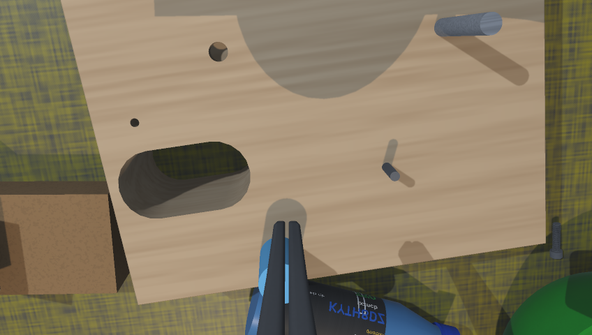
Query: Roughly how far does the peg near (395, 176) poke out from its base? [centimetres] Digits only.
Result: 1.7
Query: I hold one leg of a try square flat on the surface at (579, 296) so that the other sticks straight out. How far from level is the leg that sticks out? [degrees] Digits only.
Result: 5
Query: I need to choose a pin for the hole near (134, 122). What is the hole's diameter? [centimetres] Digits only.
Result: 0.4
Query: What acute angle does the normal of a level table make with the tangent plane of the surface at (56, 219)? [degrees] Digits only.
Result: 90
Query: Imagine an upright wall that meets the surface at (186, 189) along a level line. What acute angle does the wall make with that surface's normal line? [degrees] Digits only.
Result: 90
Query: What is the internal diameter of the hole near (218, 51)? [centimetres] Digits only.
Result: 0.9
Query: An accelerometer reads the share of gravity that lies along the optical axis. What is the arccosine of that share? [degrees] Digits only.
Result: 15
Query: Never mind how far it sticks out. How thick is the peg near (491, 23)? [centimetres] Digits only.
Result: 0.8
